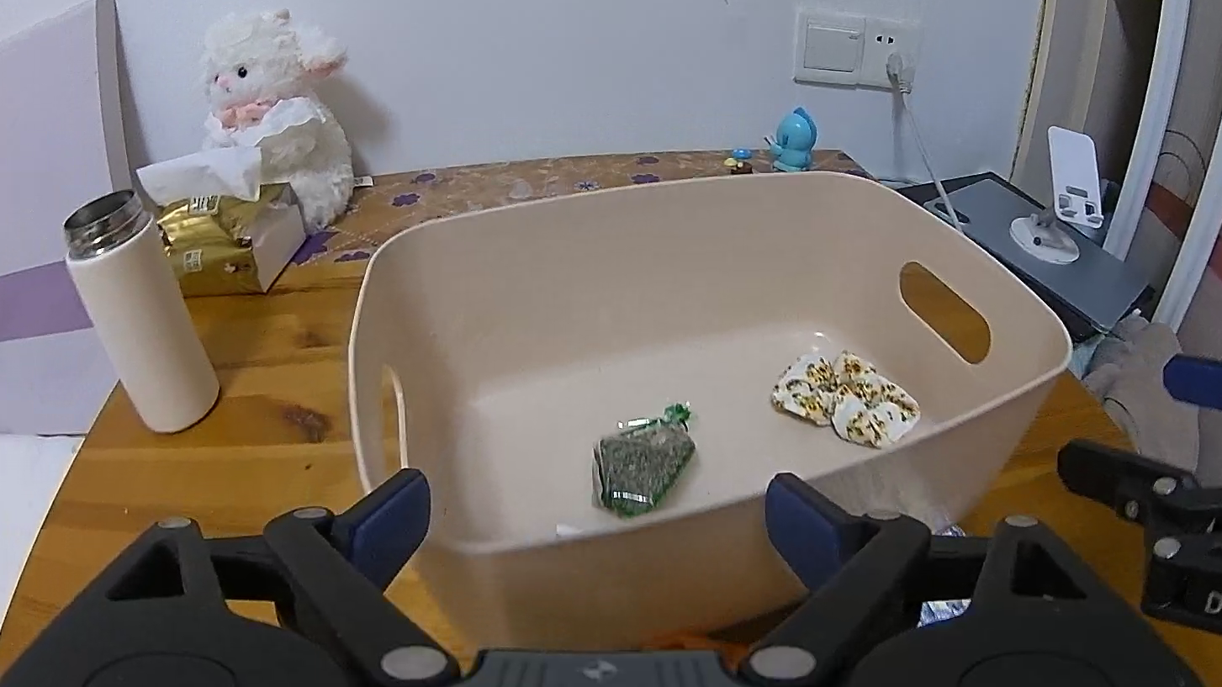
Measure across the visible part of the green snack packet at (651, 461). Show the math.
True size: about 5.6 cm
Opposite edges: (593, 483), (695, 445)
Size in pixels = sqrt((695 - 593)^2 + (483 - 445)^2) = 109 px
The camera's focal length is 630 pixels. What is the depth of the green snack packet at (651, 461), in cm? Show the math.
Depth = focal length * true size / size in pixels = 630 * 5.6 / 109 = 32.4 cm
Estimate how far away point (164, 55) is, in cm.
53.5
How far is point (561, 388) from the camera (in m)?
0.37
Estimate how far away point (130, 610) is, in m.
0.06
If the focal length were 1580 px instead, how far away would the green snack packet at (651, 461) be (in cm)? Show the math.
Depth = focal length * true size / size in pixels = 1580 * 5.6 / 109 = 81.2 cm
